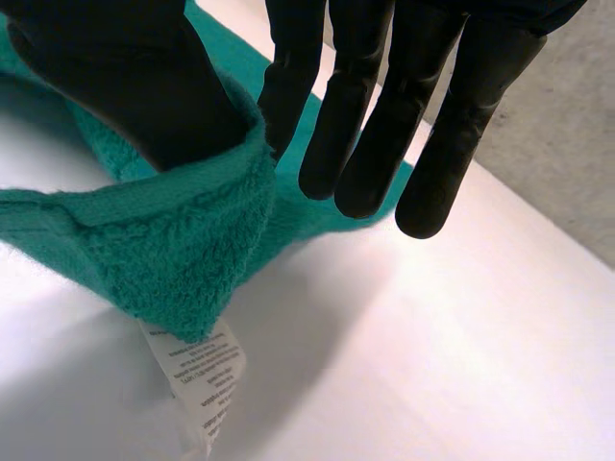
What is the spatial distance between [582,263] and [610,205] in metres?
0.111

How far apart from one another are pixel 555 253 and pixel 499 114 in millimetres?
235

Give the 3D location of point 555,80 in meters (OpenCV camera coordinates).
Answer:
(0.366, -0.214, 0.544)

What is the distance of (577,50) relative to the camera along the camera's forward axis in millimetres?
523

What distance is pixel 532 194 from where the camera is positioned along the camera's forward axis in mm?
597

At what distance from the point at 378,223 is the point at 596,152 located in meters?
0.411

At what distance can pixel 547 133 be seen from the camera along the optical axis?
1.857 ft

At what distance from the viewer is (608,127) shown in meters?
0.525

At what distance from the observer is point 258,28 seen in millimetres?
586

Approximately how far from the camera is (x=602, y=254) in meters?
0.566

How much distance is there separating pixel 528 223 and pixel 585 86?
0.209m

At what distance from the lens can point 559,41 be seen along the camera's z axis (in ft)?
1.742

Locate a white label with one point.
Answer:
[198, 371]

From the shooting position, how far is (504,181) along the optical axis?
2.007ft

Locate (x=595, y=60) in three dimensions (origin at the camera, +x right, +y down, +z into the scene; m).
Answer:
(0.400, -0.229, 0.516)
